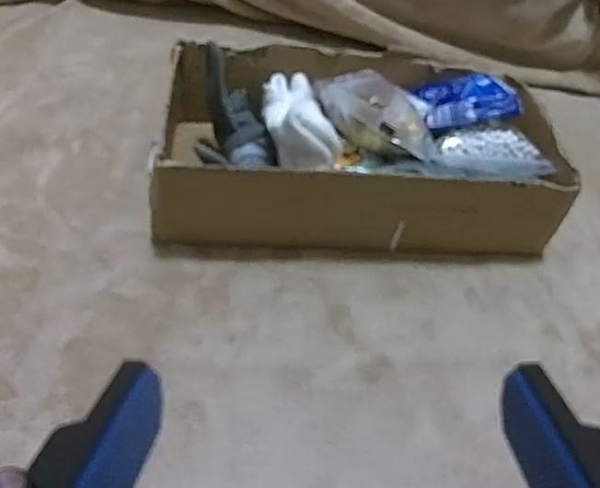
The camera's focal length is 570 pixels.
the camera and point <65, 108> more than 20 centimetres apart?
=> yes
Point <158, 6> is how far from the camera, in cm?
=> 50.8 centimetres
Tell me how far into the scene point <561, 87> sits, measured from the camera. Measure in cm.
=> 52.9 centimetres
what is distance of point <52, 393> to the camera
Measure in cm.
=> 25.8 centimetres
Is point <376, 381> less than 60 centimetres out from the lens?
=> yes
